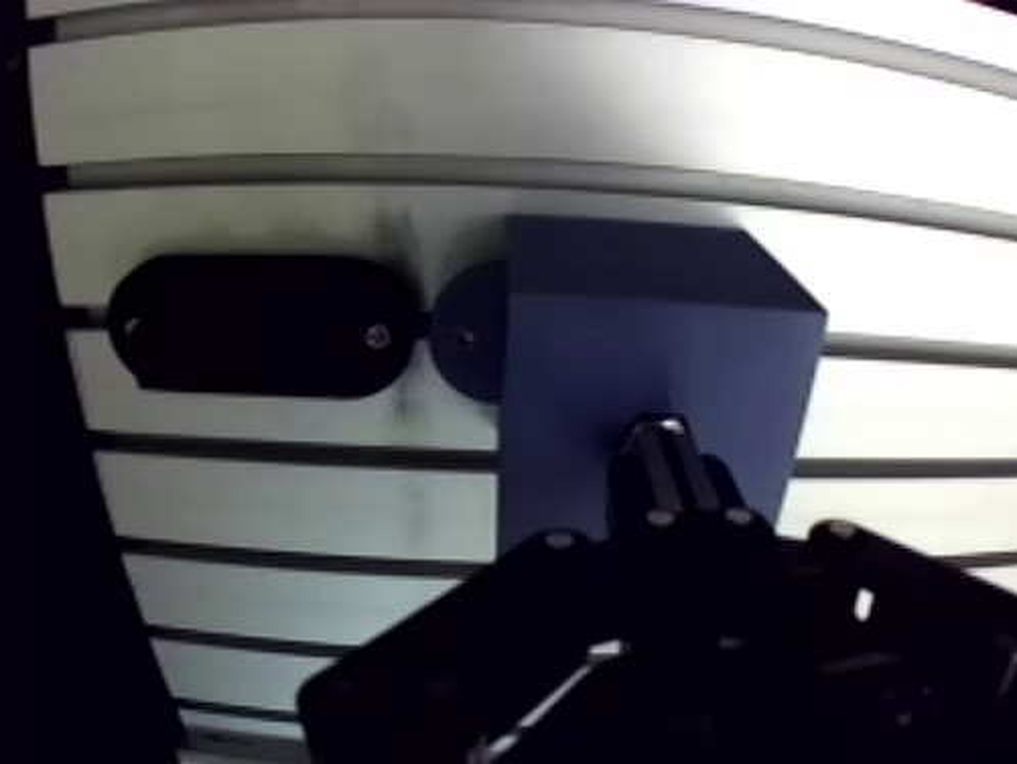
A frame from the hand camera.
Operator: What's the distance from my viewpoint to the black oval holder?
Robot: The scene depth at the black oval holder is 9.1 in.
Operator: Wider than 0.86 in? I mean the black oval holder. Yes or no?
Robot: yes
Operator: Tell me how far into the scene the blue block sits, measured from the camera.
Robot: The camera sees the blue block at a depth of 6.8 in.
Operator: If I drew a straight line from the blue block at pixel (654, 336) to the black oval holder at pixel (260, 326), how long would it be?
Robot: The straight-line distance between the blue block and the black oval holder is 4.9 in.
